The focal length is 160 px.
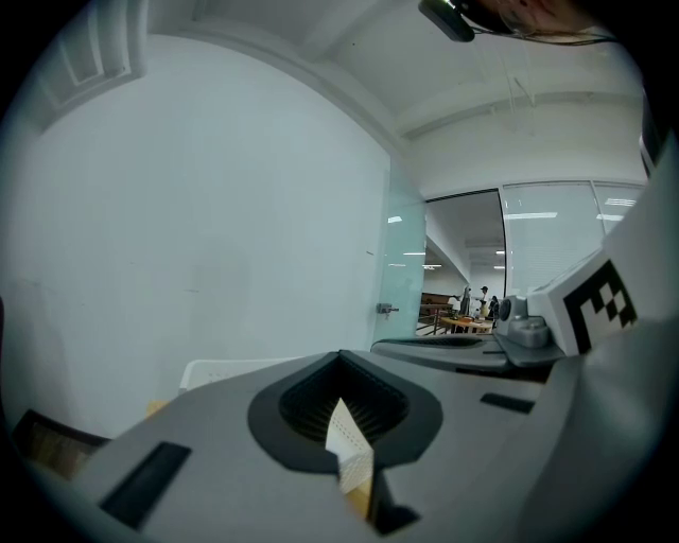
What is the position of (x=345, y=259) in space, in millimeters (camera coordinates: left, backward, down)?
(-43, -1074, -78)

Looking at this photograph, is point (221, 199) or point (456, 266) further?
point (456, 266)

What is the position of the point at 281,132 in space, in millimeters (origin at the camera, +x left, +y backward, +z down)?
(332, -731, -808)

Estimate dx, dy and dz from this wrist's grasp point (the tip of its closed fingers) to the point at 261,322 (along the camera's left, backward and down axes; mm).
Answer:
(390, -618, 205)

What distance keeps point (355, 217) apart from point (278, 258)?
2.090 feet

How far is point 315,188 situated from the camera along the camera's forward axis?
90.3 centimetres

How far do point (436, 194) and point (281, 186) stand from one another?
2.02 metres

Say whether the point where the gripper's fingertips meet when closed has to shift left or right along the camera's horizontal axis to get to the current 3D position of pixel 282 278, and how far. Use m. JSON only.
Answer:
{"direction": "left", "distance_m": 0.297}

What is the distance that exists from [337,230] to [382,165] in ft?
3.01

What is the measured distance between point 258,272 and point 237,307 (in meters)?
0.19

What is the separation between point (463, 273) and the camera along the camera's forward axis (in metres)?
4.42

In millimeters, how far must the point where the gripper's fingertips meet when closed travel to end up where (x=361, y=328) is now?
1172

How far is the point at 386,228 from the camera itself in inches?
53.30

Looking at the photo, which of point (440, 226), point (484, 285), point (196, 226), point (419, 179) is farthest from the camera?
point (484, 285)

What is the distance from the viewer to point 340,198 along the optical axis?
3.369ft

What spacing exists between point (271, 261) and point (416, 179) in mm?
2347

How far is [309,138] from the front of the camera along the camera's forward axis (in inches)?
33.39

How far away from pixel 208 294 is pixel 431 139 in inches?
129.68

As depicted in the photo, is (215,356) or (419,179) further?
(419,179)

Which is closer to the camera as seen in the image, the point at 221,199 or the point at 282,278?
the point at 221,199

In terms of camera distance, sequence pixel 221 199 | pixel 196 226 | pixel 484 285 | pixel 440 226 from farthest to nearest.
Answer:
pixel 484 285 → pixel 440 226 → pixel 221 199 → pixel 196 226

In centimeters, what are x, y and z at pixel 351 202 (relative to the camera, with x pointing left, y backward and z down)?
(-9.1, -109.7, -49.5)

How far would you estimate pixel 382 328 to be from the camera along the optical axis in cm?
125.8

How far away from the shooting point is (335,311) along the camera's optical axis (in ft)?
3.39

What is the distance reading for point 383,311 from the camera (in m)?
1.17

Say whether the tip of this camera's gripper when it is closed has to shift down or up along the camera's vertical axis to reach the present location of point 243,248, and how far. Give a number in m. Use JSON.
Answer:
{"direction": "up", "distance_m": 0.155}

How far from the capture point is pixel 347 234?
1.08 m
